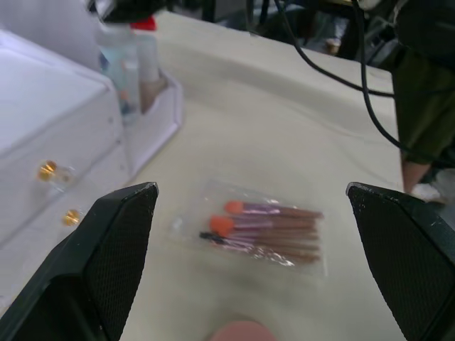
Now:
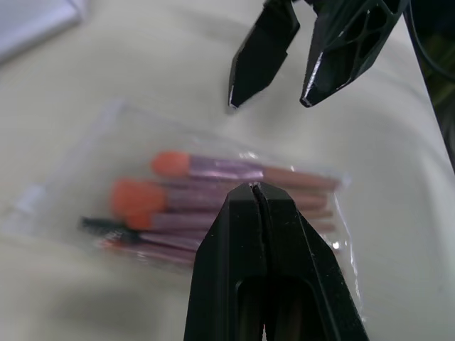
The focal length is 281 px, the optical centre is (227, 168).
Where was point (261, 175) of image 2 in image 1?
[278, 211]
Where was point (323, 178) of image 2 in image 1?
[313, 212]
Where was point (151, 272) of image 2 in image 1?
[230, 254]
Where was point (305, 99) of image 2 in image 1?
moved
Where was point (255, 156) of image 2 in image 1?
[276, 201]
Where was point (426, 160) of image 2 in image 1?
hidden
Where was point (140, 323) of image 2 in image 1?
[227, 273]
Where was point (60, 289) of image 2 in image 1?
[195, 260]
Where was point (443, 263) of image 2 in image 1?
hidden
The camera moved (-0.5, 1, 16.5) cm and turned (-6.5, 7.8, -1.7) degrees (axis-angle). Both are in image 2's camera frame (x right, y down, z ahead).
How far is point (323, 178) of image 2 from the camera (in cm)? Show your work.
Same point in image 1: (313, 212)
Lens distortion: small
Corrected for the turn = (313, 212) rotated by (6.5, -7.8, 1.7) degrees = (271, 181)
Disparity in x = 271 - 323 = -52 px
Pixels from centre = 271 - 227 = 44 px
Depth = (focal length × move right - pixels from centre × move ahead) / disparity = (281 × (-0.5) - 44 × 16.5) / (-52) = (-140.5 - 726) / (-52) = -866.5 / (-52) = 16.7 cm
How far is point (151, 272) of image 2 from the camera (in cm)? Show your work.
Same point in image 1: (230, 254)
Lens distortion: small
Corrected for the turn = (230, 254) rotated by (6.5, -7.8, 1.7) degrees = (190, 220)
Disparity in y = 220 - 272 = -52 px
Pixels from centre = 220 - 168 = 52 px
Depth = (focal length × move down - pixels from centre × move ahead) / disparity = (281 × 1 - 52 × 16.5) / (-52) = (281 - 858) / (-52) = -577 / (-52) = 11.1 cm
